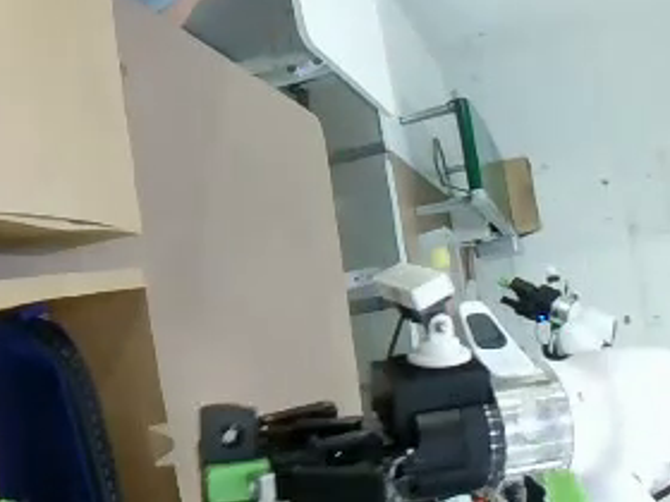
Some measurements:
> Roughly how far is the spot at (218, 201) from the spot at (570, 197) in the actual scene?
About 2.45 meters
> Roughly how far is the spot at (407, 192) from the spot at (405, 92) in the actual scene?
About 0.25 meters
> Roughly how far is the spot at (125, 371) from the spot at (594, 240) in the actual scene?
About 2.74 meters
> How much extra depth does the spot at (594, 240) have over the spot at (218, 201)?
About 2.20 meters
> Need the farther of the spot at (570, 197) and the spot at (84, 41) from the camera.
The spot at (570, 197)
